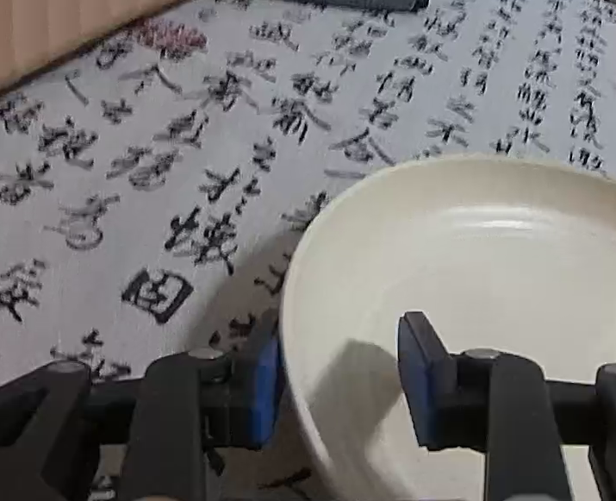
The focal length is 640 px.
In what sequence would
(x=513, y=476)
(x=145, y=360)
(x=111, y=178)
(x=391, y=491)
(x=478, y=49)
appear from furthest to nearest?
(x=478, y=49) → (x=111, y=178) → (x=145, y=360) → (x=391, y=491) → (x=513, y=476)

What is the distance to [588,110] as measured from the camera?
0.34 metres

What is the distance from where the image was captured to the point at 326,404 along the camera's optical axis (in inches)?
5.80

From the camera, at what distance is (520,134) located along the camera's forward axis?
0.988 feet

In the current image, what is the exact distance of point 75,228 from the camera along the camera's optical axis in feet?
0.67

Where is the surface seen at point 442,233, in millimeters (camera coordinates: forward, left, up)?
(210, -44, 5)

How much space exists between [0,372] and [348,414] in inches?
3.74

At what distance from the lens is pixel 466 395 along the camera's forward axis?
0.344 ft

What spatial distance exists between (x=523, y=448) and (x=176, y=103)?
22.3 centimetres

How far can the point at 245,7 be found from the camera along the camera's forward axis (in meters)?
0.34

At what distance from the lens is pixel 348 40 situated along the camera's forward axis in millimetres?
336

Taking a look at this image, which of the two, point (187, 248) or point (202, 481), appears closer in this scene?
point (202, 481)

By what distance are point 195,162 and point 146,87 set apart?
0.06m

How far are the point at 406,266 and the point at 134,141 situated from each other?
11.8 centimetres

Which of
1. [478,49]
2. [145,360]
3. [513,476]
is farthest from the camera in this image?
[478,49]

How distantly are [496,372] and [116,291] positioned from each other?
0.13 m

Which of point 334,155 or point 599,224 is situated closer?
point 599,224

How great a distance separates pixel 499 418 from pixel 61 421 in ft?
0.20

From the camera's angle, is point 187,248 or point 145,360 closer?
point 145,360

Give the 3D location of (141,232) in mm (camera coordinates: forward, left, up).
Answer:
(210, 55, 5)

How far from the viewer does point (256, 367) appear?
0.11 meters

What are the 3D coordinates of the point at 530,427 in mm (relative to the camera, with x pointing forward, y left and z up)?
(81, -29, -24)

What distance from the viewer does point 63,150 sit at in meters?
0.23
